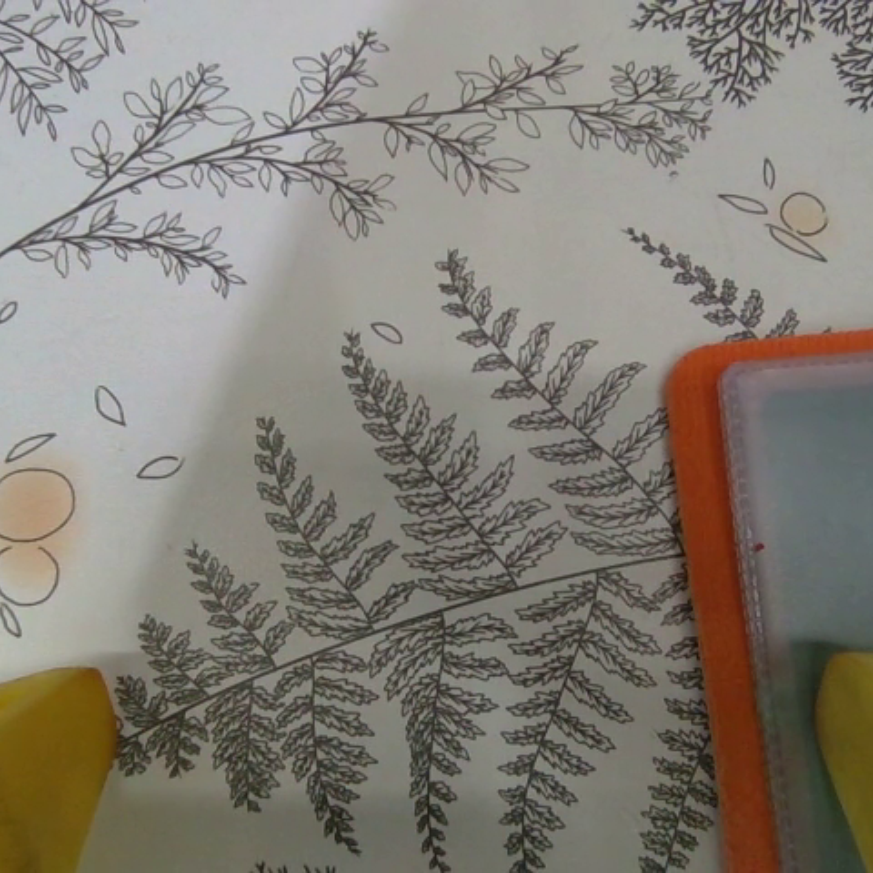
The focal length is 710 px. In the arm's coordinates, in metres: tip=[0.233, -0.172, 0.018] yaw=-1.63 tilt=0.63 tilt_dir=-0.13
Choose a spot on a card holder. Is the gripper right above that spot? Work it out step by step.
Card holder: at (697, 546)
Spot straight below the gripper: (461, 688)
Gap right in the picture ≈ 0.034 m
Gap up in the picture ≈ 0.019 m
Picture right, in the arm's axes = (cos(yaw), sin(yaw)) = (cos(-1.63), sin(-1.63)) = (-0.059, -0.998)
Picture up, in the arm's axes = (-sin(yaw), cos(yaw)) = (0.998, -0.059)
Move = gap right * picture right + gap up * picture up = 0.034 * (-0.059, -0.998) + 0.019 * (0.998, -0.059) = (0.017, -0.035) m
New position = tip + move = (0.233, -0.172) + (0.017, -0.035) = (0.250, -0.207) m
Length of the move = sqrt(0.017^2 + (-0.035)^2) = 0.039 m
Lined up (within 0.02 m)? 0.039 >= 0.02, so no
